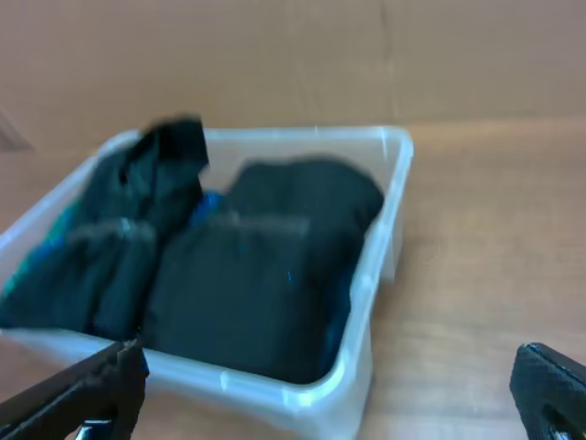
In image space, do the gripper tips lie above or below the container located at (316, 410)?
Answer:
above
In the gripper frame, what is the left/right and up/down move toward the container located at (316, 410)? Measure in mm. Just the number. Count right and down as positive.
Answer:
[-7, 119]
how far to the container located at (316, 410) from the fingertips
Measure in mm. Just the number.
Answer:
147
